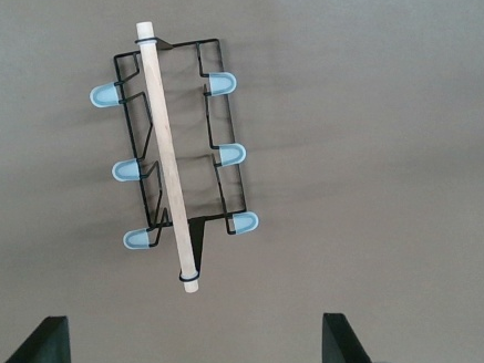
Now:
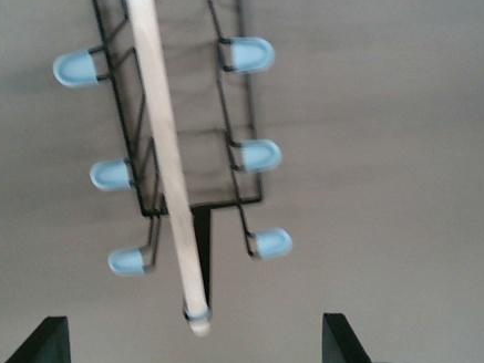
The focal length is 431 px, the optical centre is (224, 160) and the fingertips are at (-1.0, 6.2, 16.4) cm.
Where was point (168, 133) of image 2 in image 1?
[166, 134]
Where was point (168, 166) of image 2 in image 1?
[166, 158]
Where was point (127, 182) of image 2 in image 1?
[137, 176]
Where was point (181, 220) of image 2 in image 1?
[175, 199]
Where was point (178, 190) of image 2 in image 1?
[173, 176]
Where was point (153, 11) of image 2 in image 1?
[156, 55]
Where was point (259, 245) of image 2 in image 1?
[235, 222]
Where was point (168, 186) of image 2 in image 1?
[166, 172]
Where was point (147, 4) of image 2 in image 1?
[152, 51]
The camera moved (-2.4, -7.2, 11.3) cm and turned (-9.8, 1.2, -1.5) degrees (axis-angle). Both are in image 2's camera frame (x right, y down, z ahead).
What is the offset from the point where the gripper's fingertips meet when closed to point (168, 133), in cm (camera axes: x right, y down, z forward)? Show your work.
In image 1: (166, 134)
Lens distortion: small
Without the rotation = (166, 134) rotated by (9.8, -1.2, 1.5) degrees = (157, 57)
Disparity in y = 57 - 133 = -76 px
Pixels from centre = 57 - 160 = -103 px
Depth = (focal length * move down - pixels from centre * move ahead) / disparity = (431 * (-7.2) - (-103) * 11.3) / (-76) = (-3103.2 - (-1163.9)) / (-76) = -1939.3 / (-76) = 25.5 cm
Right of the camera = (x - centre x) * depth / focal length = (168 - 224) * 25.5 / 431 = -3.3 cm
Down from the camera = (y - centre y) * depth / focal length = (133 - 160) * 25.5 / 431 = -1.6 cm
Offset = (right, down, depth) - fingertips = (-3.3, -1.6, 25.5) - (-1.0, 6.2, 16.4) = (-2.3, -7.8, 9.1) cm
Would the fingertips close on that exact spot? no
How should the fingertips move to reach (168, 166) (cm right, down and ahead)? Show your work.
In image 1: (166, 158)
Lens distortion: small
Without the rotation = (166, 158) rotated by (9.8, -1.2, 1.5) degrees = (157, 82)
Disparity in y = 82 - 166 = -84 px
Pixels from centre = 82 - 160 = -78 px
Depth = (focal length * move down - pixels from centre * move ahead) / disparity = (431 * (-7.2) - (-78) * 11.3) / (-84) = (-3103.2 - (-881.4)) / (-84) = -2221.8 / (-84) = 26.5 cm
Right of the camera = (x - centre x) * depth / focal length = (168 - 224) * 26.5 / 431 = -3.4 cm
Down from the camera = (y - centre y) * depth / focal length = (166 - 160) * 26.5 / 431 = 0.4 cm
Offset = (right, down, depth) - fingertips = (-3.4, 0.4, 26.5) - (-1.0, 6.2, 16.4) = (-2.4, -5.8, 10.1) cm
Would the fingertips close on that exact spot? no
